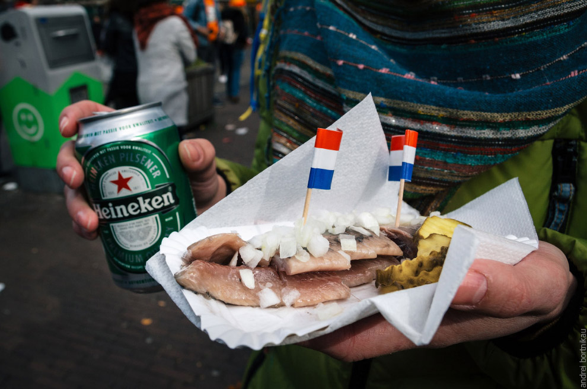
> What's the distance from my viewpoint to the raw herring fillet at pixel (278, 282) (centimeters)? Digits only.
30.2
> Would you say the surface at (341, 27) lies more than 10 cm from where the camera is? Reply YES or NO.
YES
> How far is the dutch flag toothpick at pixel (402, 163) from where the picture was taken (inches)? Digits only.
12.7
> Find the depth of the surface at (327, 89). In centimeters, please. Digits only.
36.5
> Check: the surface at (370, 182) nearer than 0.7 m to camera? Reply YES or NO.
YES
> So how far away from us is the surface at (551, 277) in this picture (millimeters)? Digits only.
272
